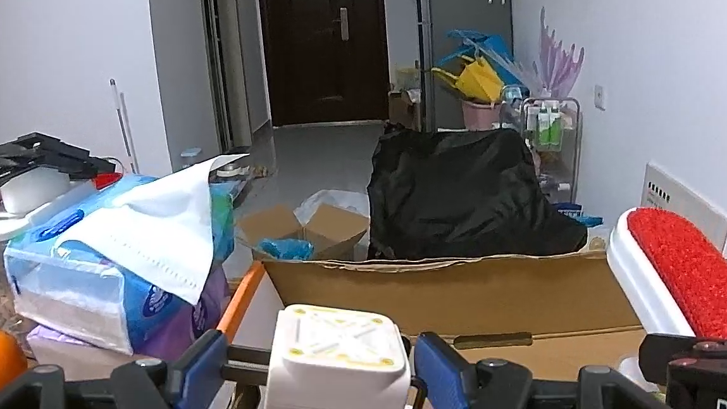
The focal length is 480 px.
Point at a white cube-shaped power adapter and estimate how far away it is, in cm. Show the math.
Position in the image: (336, 375)
Opposite edges: (268, 371), (410, 387)
Apparent size = √((410 - 268)² + (387 - 371)²) = 143 px
Actual size ≈ 4.0 cm
Distance from the camera = focal length × actual size / apparent size = 480 × 4.0 / 143 = 13.4 cm
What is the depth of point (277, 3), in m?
4.18
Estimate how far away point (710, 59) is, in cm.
79.3
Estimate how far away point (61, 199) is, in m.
0.31
